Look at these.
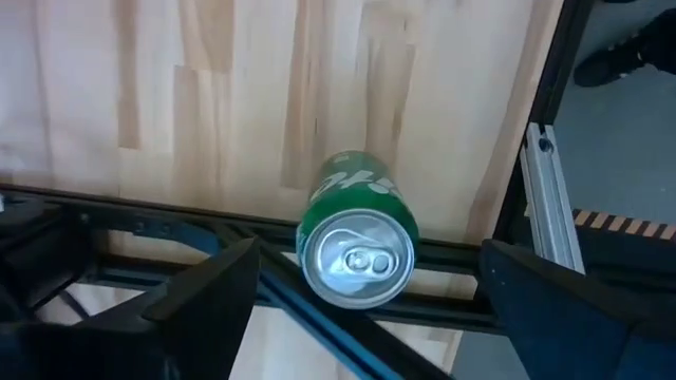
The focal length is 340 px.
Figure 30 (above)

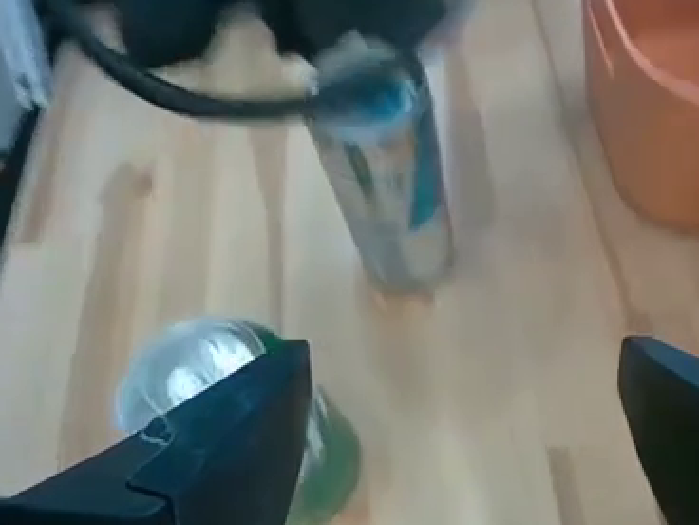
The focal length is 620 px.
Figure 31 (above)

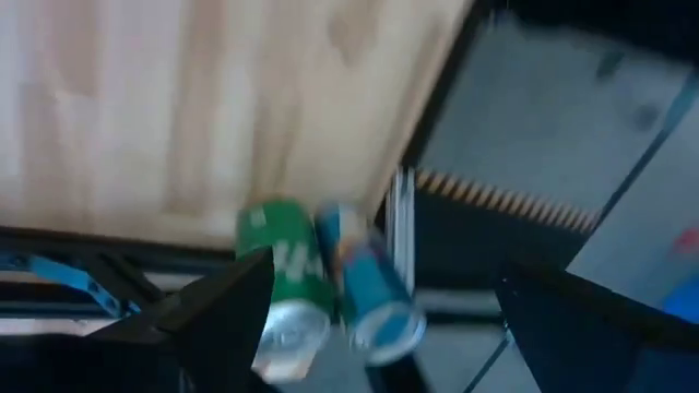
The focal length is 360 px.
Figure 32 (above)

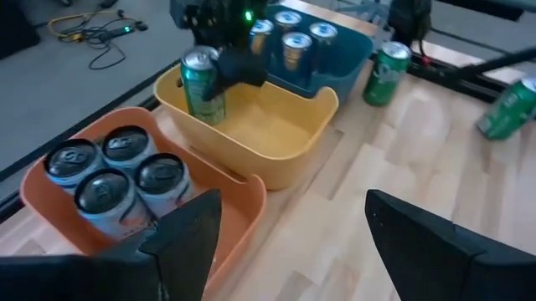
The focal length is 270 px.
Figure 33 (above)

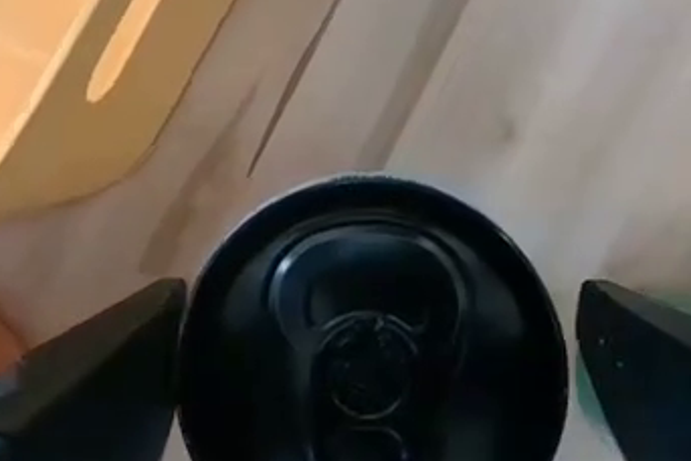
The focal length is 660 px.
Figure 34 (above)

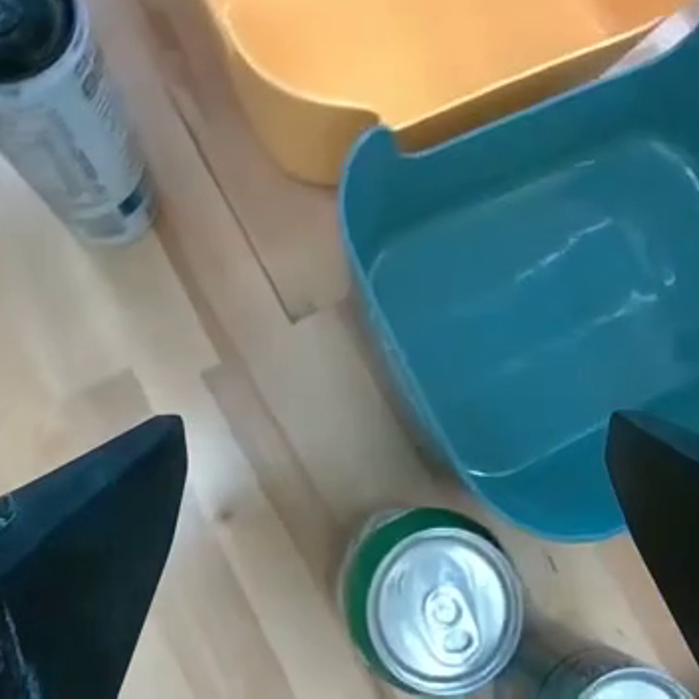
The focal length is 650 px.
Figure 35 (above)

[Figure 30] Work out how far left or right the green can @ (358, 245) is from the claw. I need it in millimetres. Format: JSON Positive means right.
{"right_mm": -2}
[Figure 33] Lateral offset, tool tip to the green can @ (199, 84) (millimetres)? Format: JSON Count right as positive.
{"right_mm": -114}
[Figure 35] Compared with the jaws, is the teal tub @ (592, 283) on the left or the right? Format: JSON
{"result": "right"}
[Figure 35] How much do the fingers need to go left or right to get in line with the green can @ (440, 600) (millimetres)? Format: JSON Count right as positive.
{"right_mm": 19}
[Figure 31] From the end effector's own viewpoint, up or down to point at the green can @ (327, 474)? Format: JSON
{"result": "down"}
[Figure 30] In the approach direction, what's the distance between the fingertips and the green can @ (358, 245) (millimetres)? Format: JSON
{"result_mm": 47}
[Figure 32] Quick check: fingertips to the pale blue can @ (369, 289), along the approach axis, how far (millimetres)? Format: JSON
{"result_mm": 105}
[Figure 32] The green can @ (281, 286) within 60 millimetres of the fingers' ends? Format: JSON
{"result": false}
